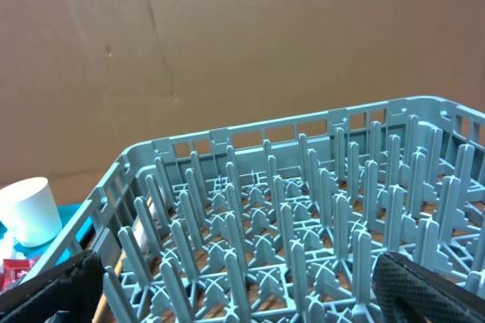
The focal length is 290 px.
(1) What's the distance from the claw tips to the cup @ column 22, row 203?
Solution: Approximately 40.8 cm
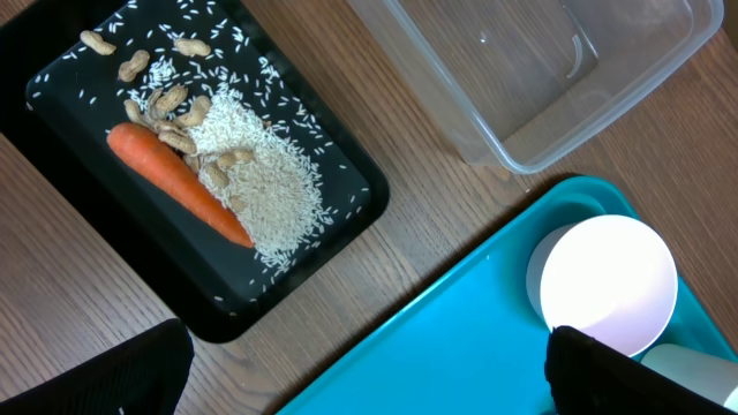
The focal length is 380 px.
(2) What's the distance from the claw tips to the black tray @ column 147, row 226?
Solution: Approximately 27.9 cm
